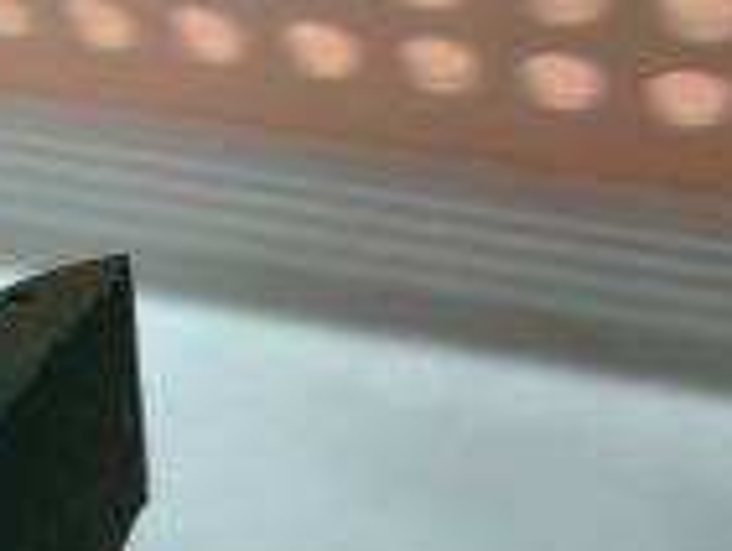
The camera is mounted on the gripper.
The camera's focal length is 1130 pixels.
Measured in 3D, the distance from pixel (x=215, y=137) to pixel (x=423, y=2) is 1.8 inches.
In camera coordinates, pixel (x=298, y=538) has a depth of 5.2 inches.
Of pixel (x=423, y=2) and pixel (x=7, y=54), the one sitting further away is pixel (x=7, y=54).
